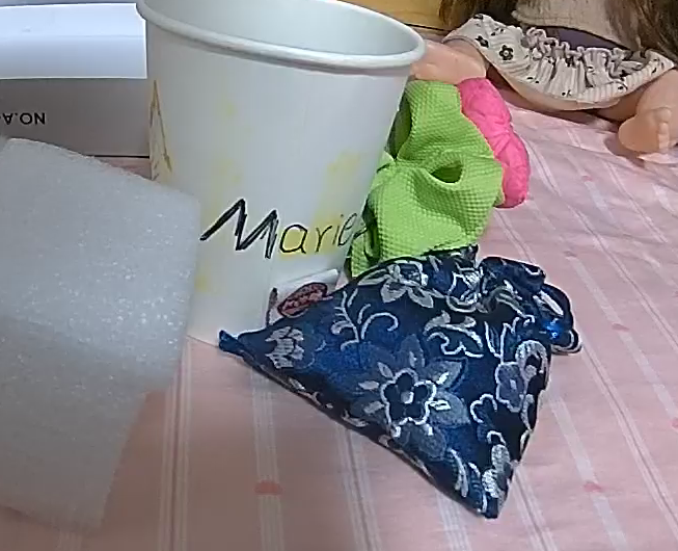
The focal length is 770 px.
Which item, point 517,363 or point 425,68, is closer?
point 517,363

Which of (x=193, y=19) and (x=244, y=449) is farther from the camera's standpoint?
(x=193, y=19)

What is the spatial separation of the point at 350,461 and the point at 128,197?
0.267 ft

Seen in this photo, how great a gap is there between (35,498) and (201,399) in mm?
57

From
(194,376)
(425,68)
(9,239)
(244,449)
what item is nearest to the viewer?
(9,239)

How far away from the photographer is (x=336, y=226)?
0.669ft

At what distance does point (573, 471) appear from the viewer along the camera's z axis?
194 millimetres

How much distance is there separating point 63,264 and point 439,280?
110 millimetres

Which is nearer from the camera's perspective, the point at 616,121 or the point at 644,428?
the point at 644,428

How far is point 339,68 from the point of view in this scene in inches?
6.72

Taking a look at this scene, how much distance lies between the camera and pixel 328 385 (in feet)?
0.620

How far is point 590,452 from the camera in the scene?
0.201 meters

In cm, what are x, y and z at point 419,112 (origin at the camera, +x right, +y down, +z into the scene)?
(2.8, -5.4, 25.4)

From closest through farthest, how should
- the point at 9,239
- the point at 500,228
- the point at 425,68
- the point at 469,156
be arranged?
the point at 9,239
the point at 469,156
the point at 500,228
the point at 425,68

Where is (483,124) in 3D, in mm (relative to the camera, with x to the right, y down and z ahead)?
(51, -52, 261)

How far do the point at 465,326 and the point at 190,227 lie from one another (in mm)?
74

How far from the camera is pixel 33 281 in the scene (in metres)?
0.128

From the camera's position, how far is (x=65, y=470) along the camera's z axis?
138 mm

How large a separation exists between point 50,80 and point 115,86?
0.027 metres

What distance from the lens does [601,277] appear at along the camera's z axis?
29.0 centimetres

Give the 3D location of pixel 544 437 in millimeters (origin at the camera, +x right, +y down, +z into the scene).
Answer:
(57, 42, 204)

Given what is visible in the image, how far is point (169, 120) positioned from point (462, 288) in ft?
0.293

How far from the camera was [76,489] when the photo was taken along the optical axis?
0.464ft
